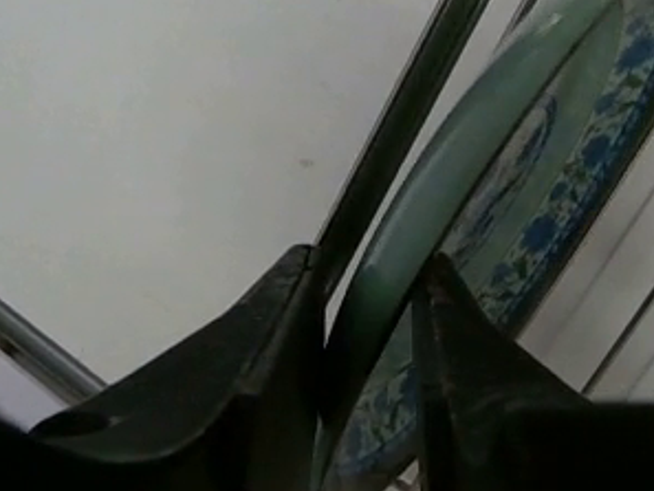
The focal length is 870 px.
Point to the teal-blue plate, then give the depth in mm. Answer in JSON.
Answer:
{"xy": [571, 119], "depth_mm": 208}

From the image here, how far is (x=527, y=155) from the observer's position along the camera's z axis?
202mm

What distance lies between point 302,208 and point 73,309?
0.12 m

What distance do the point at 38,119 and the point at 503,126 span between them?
28.2 centimetres

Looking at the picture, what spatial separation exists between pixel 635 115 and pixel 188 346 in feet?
0.52

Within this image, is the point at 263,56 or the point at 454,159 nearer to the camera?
the point at 454,159

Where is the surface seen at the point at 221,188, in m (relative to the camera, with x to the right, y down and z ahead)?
(-0.039, -0.022, 0.330)

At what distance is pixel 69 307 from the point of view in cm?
37.6

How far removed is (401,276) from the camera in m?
0.12

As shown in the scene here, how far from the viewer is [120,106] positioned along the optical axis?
0.34 meters

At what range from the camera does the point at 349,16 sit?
11.45 inches

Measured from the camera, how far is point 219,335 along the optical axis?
0.10 meters

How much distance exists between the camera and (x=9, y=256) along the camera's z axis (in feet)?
1.25

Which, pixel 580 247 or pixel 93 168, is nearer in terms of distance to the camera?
pixel 580 247

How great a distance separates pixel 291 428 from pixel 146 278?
0.880ft

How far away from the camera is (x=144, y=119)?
1.106 ft

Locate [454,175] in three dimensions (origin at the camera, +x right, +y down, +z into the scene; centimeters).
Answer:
(1.8, -1.0, 11.8)

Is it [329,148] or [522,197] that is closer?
[522,197]
